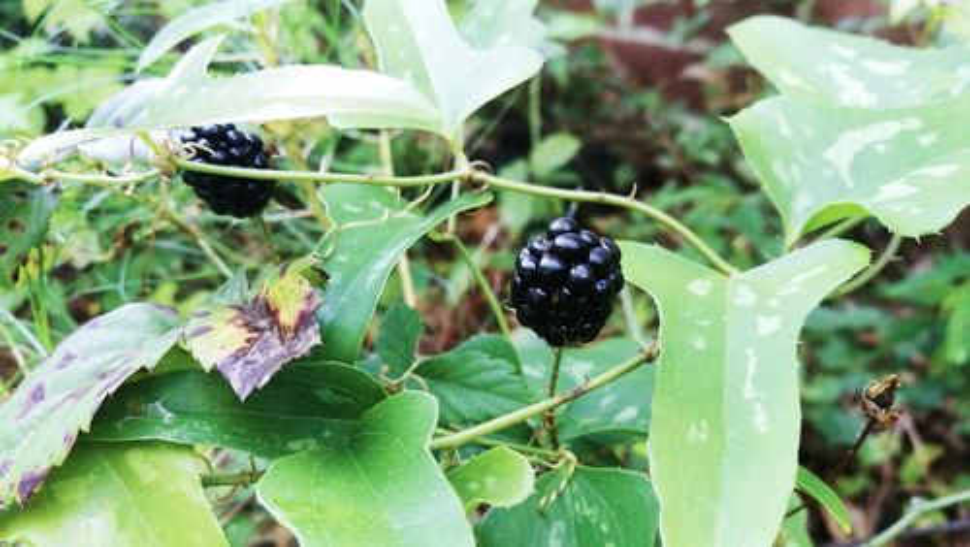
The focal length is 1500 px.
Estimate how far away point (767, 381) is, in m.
0.22
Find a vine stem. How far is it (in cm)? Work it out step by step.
Location: (445, 181)
Edges: (32, 175), (736, 268)
Size in the image = √((736 - 32)² + (268 - 175)²) = 710 px
Physical size ≈ 12.1 cm
Depth = focal length × physical size / size in the image = 1500 × 12.1 / 710 = 25.6 cm
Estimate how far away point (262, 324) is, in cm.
23.4
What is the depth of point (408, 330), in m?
0.28
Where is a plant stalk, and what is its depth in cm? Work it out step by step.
Location: (544, 404)
Edges: (431, 449), (658, 353)
Size in the image = √((658 - 431)² + (449 - 353)²) = 246 px
Physical size ≈ 4.0 cm
Depth = focal length × physical size / size in the image = 1500 × 4.0 / 246 = 24.4 cm
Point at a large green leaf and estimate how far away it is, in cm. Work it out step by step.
Location: (251, 99)
Edges: (18, 158), (418, 92)
Size in the image = √((418 - 18)² + (158 - 92)²) = 405 px
Physical size ≈ 6.4 cm
Depth = focal length × physical size / size in the image = 1500 × 6.4 / 405 = 23.7 cm
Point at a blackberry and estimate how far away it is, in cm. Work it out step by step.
Location: (567, 284)
Edges: (549, 344), (582, 229)
Size in the image = √((582 - 549)² + (344 - 229)²) = 120 px
Physical size ≈ 1.9 cm
Depth = focal length × physical size / size in the image = 1500 × 1.9 / 120 = 23.8 cm
